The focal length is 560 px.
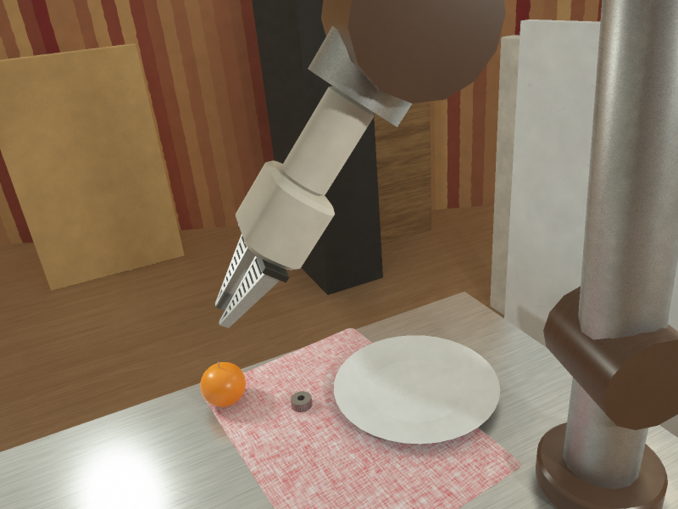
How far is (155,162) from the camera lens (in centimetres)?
274.2

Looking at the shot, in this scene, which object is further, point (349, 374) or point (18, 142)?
point (18, 142)

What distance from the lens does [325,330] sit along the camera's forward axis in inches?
88.47

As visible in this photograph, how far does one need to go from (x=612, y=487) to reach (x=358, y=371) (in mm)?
386

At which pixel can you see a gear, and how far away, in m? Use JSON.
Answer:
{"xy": [301, 401], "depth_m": 0.832}

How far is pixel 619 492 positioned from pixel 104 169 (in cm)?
256.4

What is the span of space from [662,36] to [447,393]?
0.564 metres

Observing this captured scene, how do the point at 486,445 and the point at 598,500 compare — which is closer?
the point at 598,500

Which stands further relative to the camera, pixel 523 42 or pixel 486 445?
pixel 523 42

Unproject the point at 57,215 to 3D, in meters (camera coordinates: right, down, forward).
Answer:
(-1.324, -0.185, 2.636)

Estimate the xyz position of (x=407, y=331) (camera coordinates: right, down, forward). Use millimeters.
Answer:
(121, 136, 997)

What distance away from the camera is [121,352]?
7.311 feet

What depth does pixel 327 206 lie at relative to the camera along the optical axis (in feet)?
1.432

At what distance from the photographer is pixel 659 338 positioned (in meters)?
0.524

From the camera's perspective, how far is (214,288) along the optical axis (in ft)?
8.670

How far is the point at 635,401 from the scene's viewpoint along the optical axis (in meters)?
0.547

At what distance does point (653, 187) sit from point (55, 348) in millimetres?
2357

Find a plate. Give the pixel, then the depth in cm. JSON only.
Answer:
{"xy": [416, 389], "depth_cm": 84.9}

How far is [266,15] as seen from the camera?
7.426 ft
